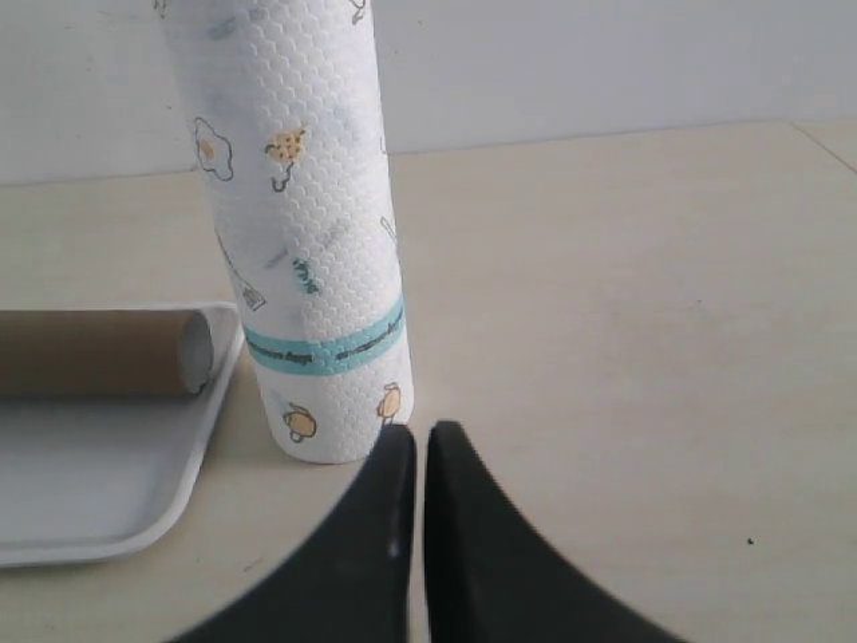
If the robot moves its gripper to the left, does the gripper head toward the roll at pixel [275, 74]? Yes
What's the sideways direction that gets the gripper in line with the tray at pixel [97, 474]? Left
Would moving right or moving left take the gripper away from the cardboard tube? Right
If a person carried the roll to the cardboard tube, would they be moving it farther from the camera or closer to the camera? Farther
Given the cardboard tube, is the tray at pixel [97, 474] down or up from it in the picture? Down
Looking at the tray at pixel [97, 474], would the roll have to come closer to the camera or go farther from it to end up there? Farther
